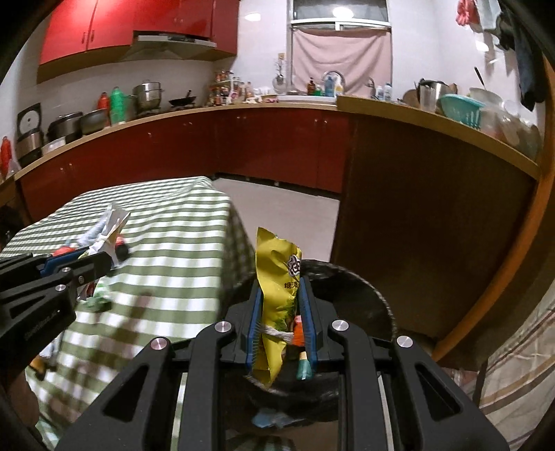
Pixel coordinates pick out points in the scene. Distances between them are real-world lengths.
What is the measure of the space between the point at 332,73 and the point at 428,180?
6.146 feet

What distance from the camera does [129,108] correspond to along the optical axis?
1.208 metres

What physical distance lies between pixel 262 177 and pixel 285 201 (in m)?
0.407

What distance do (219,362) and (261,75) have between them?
250.3 centimetres

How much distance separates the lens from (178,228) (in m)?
0.277

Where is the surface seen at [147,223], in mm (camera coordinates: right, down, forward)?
(-212, -15, 291)

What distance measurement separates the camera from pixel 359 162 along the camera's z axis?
469 millimetres

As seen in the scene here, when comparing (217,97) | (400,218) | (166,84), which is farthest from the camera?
(217,97)

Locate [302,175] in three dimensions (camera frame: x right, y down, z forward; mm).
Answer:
(181, -491, 1738)

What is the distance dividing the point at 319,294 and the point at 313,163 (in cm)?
147.8

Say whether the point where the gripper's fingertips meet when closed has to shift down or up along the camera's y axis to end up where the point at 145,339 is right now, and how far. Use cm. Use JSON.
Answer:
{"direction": "down", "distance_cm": 5.4}

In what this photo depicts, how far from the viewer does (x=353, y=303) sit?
0.301 meters

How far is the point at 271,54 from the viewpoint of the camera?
1679 millimetres

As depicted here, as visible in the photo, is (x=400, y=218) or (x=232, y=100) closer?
(x=400, y=218)

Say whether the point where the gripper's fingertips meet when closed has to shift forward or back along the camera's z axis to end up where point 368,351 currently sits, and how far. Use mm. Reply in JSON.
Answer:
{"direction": "back", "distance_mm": 67}

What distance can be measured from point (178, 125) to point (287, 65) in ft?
4.261

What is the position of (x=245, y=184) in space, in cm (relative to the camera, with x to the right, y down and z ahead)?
(-34.0, -47.8, 201.6)

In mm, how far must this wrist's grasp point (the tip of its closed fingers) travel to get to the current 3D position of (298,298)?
16

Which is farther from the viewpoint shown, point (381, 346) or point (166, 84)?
point (166, 84)

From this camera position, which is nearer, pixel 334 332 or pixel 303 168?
pixel 334 332

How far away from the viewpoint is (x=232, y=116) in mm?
1705

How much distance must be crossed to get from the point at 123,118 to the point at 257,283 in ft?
6.161

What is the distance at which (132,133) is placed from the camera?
110.4cm

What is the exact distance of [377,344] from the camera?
0.235 ft

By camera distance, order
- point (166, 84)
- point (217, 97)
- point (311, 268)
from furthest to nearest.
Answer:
1. point (217, 97)
2. point (166, 84)
3. point (311, 268)

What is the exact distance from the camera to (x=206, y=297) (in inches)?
7.23

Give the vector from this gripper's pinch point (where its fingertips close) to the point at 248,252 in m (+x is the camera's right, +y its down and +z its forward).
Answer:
(-0.067, 0.003, 0.307)
